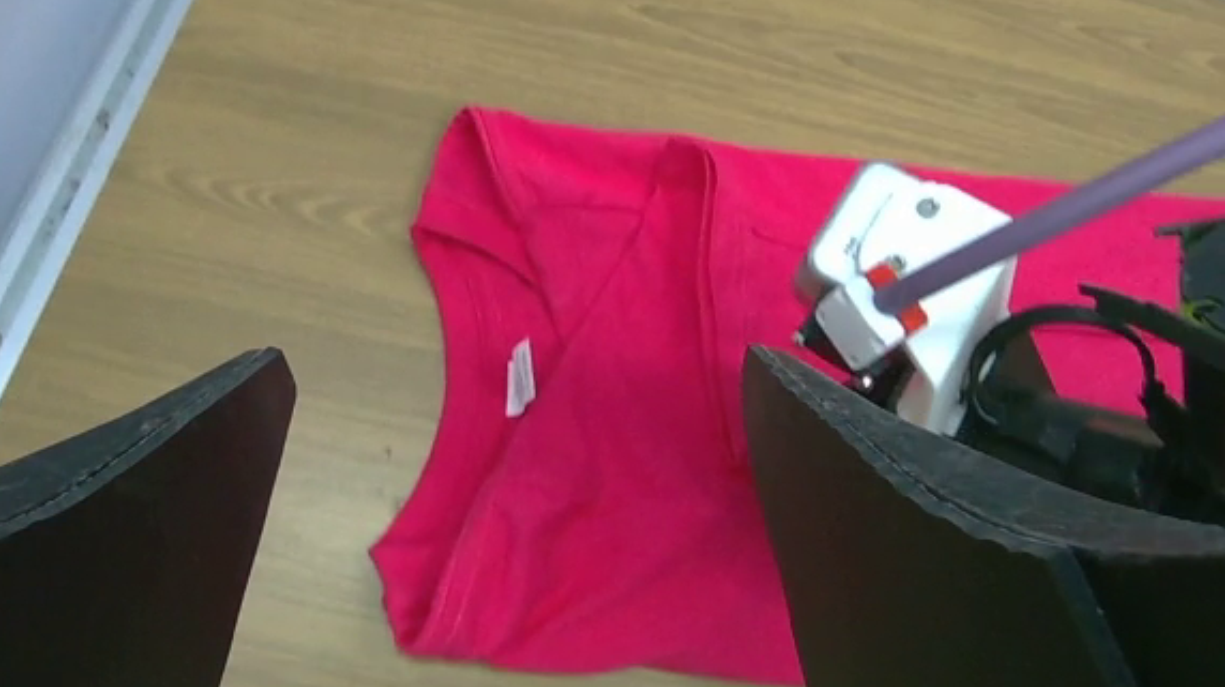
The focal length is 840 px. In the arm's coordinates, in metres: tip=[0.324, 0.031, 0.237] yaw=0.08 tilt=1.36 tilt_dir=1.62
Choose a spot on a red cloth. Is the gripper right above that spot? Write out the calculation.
Red cloth: pixel (581, 533)
Going straight down, the gripper lands at: (460, 544)
Offset right in the image: about 0.050 m
Offset up in the image: about 0.007 m
Image right, in the arm's axes = (cos(yaw), sin(yaw)) = (cos(0.08), sin(0.08)) = (0.997, 0.080)
Image up, in the arm's axes = (-sin(yaw), cos(yaw)) = (-0.080, 0.997)
Move = offset right * image right + offset up * image up = 0.050 * (0.997, 0.080) + 0.007 * (-0.080, 0.997) = (0.049, 0.011) m
New position = tip + move = (0.324, 0.031) + (0.049, 0.011) = (0.373, 0.042) m
Length of the move = sqrt(0.049^2 + 0.011^2) = 0.050 m
Lined up (within 0.02 m)? 0.050 >= 0.02, so no
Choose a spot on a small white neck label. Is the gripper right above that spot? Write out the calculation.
Small white neck label: pixel (521, 394)
Going straight down, the gripper lands at: (460, 544)
Offset right in the image: about 0.024 m
Offset up in the image: about 0.066 m
Image right, in the arm's axes = (cos(yaw), sin(yaw)) = (cos(0.08), sin(0.08)) = (0.997, 0.080)
Image up, in the arm's axes = (-sin(yaw), cos(yaw)) = (-0.080, 0.997)
Move = offset right * image right + offset up * image up = 0.024 * (0.997, 0.080) + 0.066 * (-0.080, 0.997) = (0.019, 0.068) m
New position = tip + move = (0.324, 0.031) + (0.019, 0.068) = (0.343, 0.099) m
Length of the move = sqrt(0.019^2 + 0.068^2) = 0.071 m
Lined up (within 0.02 m)? 0.071 >= 0.02, so no
